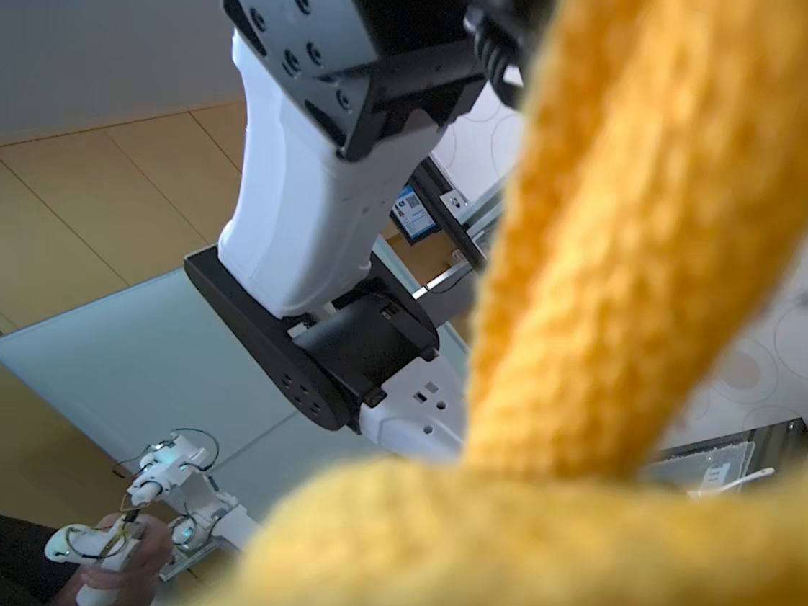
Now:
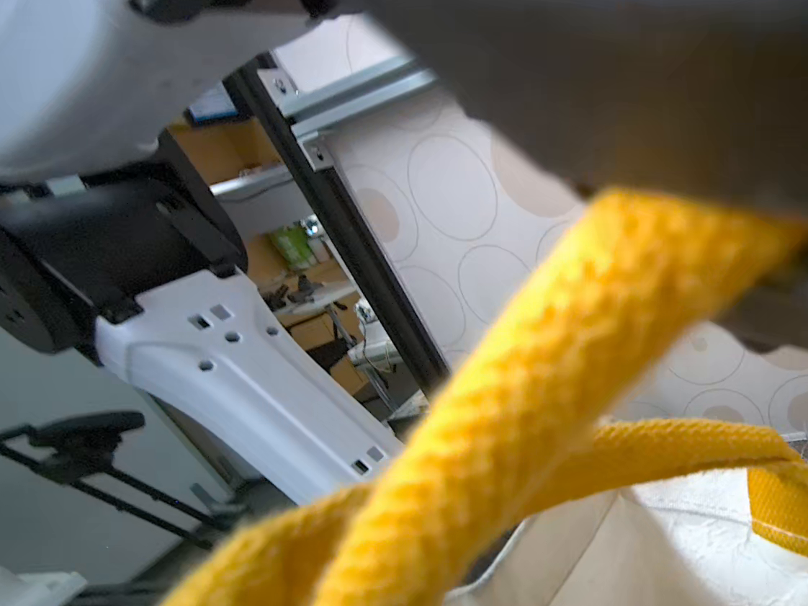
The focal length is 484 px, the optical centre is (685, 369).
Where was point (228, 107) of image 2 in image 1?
[429, 225]
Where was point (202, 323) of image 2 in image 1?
[422, 398]
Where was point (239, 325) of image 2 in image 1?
[444, 395]
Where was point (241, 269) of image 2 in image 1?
[439, 351]
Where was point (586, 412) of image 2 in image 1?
moved
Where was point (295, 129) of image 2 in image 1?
[469, 232]
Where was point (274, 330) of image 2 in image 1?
[463, 394]
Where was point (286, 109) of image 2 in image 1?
[461, 218]
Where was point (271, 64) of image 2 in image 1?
[447, 188]
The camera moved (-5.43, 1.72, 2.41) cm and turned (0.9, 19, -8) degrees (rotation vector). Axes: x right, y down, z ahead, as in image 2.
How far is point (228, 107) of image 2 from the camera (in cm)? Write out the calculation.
Same point in image 1: (429, 225)
Lens distortion: small, but non-square pixels can throw off triangulation
Estimated depth: about 59.2 cm
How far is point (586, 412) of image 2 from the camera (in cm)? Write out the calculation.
Same point in image 1: it moved, so can't triangulate
Estimated depth: about 4.3 cm
